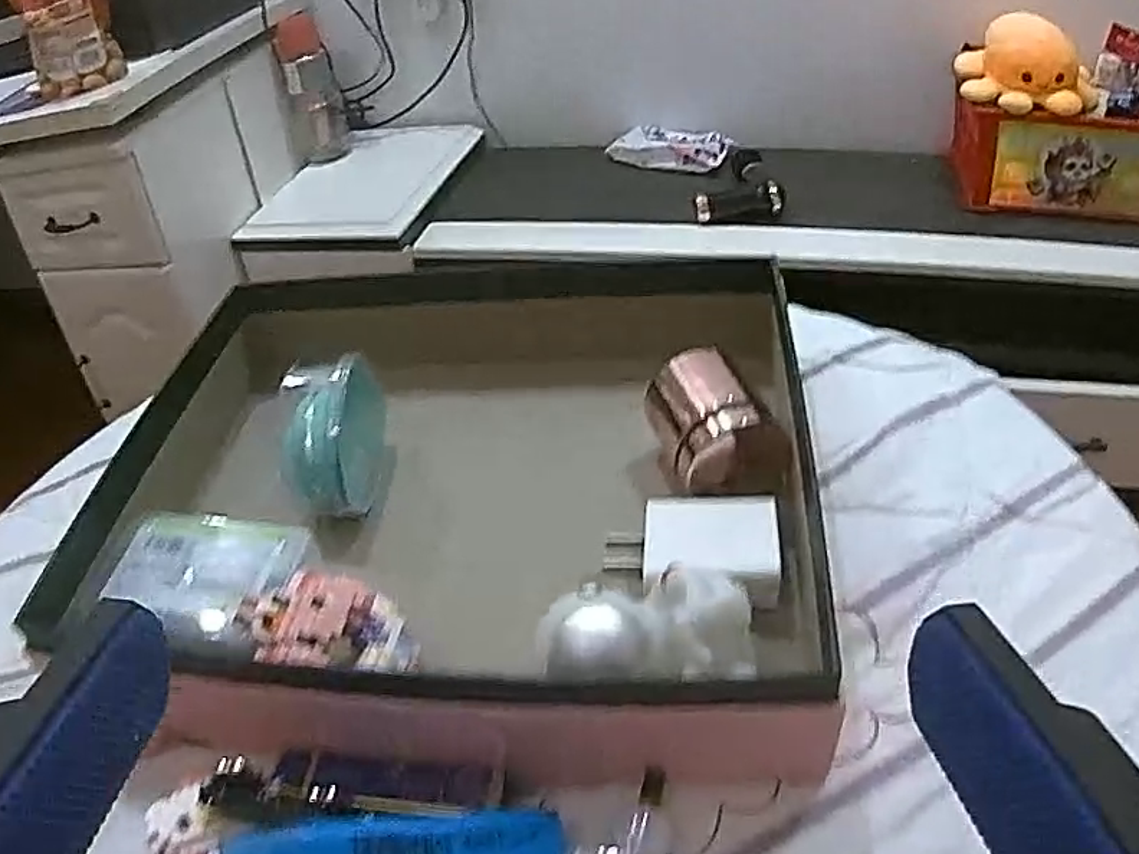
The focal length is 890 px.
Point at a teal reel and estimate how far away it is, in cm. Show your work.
Pixel: (338, 437)
Endpoints: (337, 358), (337, 521)
Size in the image = 521 − 358 = 163 px
Physical size ≈ 6.8 cm
Depth = focal length × physical size ÷ size in the image = 890 × 6.8 ÷ 163 = 37.1 cm
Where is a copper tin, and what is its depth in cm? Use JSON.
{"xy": [712, 420], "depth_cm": 33.1}
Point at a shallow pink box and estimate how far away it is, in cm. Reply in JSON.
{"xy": [493, 736], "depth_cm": 24.9}
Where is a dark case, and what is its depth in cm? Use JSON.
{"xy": [393, 779], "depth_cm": 26.0}
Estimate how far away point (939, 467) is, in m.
0.347
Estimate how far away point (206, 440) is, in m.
0.411
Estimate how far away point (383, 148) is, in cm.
150.1
